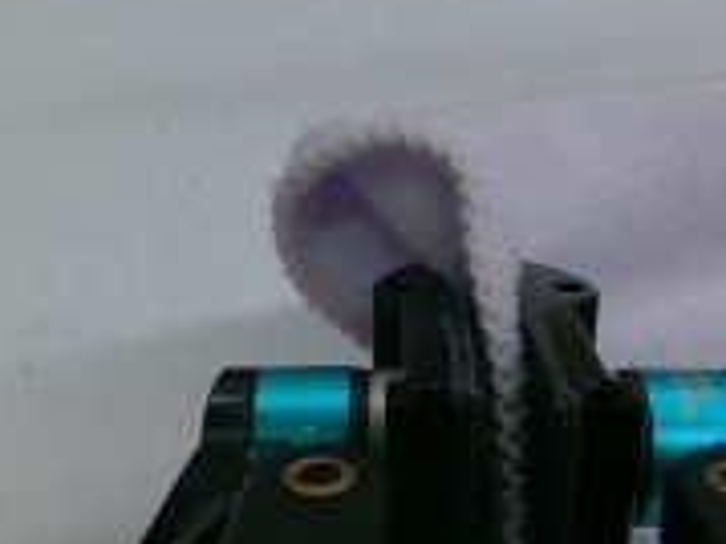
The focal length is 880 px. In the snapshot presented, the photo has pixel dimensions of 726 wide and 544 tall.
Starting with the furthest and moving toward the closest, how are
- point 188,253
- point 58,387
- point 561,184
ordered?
point 188,253 → point 58,387 → point 561,184

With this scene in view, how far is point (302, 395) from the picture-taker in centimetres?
8.2

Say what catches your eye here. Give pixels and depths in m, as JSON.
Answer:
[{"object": "hem", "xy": [509, 420], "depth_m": 0.087}]

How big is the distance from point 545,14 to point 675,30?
0.152 feet

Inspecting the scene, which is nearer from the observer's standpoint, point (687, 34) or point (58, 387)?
point (58, 387)

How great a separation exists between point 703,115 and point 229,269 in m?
0.106

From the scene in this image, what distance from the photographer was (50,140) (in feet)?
0.715

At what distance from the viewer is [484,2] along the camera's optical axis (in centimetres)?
28.9

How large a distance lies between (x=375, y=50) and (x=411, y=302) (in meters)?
0.185

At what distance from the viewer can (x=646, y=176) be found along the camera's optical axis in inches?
5.35

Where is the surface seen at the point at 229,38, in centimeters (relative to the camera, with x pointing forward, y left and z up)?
(25.5, 3.8, 6.7)

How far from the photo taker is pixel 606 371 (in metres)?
0.079

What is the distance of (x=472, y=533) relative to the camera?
3.31 inches

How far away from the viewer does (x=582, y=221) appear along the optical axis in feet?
0.422

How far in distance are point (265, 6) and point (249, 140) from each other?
6.1cm

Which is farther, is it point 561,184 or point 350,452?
point 561,184

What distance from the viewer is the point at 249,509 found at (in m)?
0.065

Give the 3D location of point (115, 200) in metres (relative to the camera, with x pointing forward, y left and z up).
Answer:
(0.208, 0.058, 0.016)
